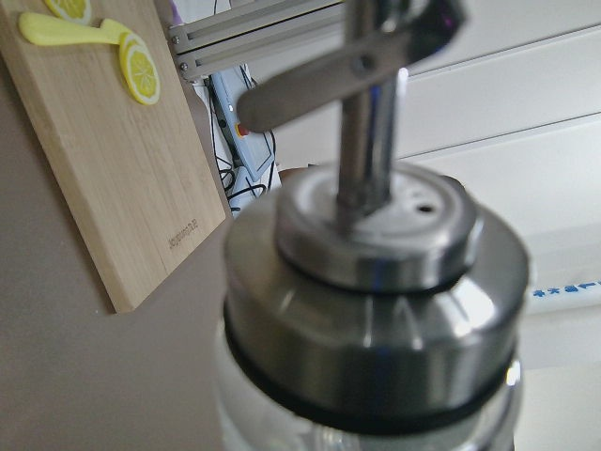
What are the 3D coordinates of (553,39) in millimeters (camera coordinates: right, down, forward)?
(1241, -908, 2132)

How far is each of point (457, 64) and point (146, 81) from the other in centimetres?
216.5

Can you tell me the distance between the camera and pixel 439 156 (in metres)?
2.414

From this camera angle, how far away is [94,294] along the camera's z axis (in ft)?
1.112

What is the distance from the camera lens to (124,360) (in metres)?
0.357

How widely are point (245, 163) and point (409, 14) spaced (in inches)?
33.93

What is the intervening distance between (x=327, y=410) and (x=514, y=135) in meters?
2.495

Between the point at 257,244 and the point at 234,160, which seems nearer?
the point at 257,244

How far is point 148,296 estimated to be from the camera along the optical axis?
0.407 m

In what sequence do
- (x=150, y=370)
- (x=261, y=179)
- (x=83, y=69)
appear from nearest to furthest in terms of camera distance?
1. (x=83, y=69)
2. (x=150, y=370)
3. (x=261, y=179)

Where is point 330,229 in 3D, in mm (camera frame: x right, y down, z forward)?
(10, 2, 146)

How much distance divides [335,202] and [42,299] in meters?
0.236

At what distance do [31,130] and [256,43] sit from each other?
307mm

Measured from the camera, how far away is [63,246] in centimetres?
31.9

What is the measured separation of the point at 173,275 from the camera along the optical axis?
45.5 cm

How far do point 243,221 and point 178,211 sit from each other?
30.1 cm

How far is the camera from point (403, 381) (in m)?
0.134

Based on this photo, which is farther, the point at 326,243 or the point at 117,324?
the point at 117,324

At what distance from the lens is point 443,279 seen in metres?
0.144

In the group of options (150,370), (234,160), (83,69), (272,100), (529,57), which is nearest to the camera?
(272,100)

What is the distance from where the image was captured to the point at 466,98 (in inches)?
90.23

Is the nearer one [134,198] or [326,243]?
[326,243]

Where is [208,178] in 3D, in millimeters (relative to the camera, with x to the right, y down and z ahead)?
(-117, -57, 548)
